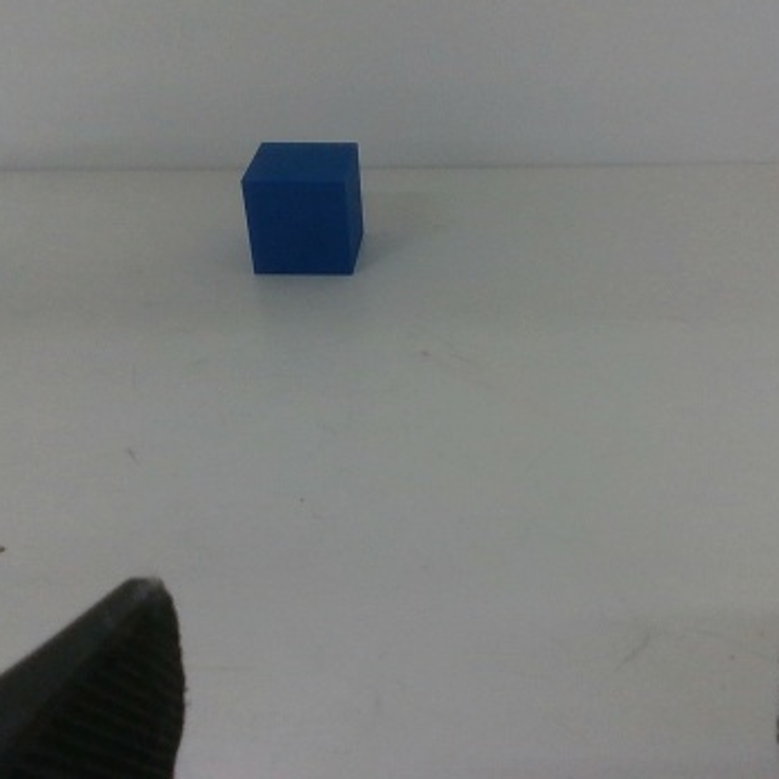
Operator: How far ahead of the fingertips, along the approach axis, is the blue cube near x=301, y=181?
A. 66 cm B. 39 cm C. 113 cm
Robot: B.
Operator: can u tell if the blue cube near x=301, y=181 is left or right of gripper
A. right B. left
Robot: B.
